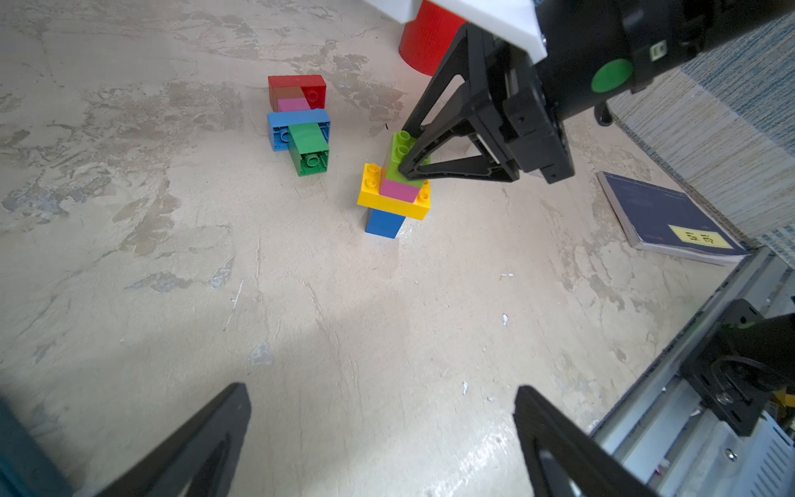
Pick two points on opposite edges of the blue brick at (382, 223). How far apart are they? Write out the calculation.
Actual span ≈ 3.2 cm
Opposite edges: (368, 220), (400, 228)
Span in pixels = √((400 − 368)² + (228 − 220)²) = 33 px
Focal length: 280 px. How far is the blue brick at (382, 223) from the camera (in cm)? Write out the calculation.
Depth = focal length × actual span ÷ span in pixels = 280 × 3.2 ÷ 33 = 27.2 cm
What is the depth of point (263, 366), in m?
0.20
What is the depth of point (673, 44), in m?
0.11
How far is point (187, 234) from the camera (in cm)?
23.5
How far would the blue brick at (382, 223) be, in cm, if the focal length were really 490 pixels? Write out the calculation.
Depth = focal length × actual span ÷ span in pixels = 490 × 3.2 ÷ 33 = 47.5 cm
